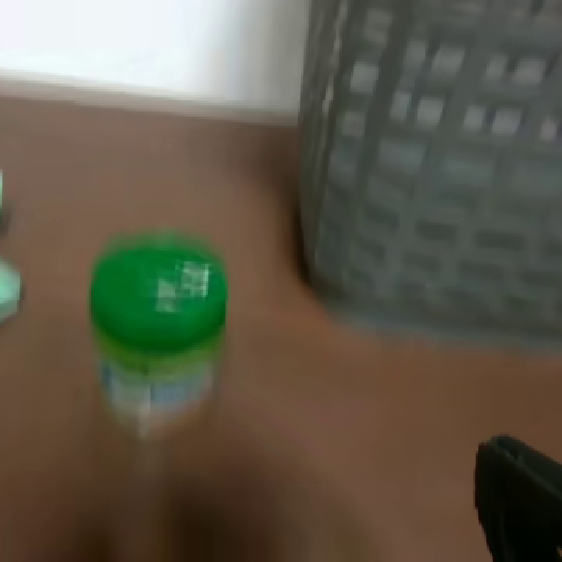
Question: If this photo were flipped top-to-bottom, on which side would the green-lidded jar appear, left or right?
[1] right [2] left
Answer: 2

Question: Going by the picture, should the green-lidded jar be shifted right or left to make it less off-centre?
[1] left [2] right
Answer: 2

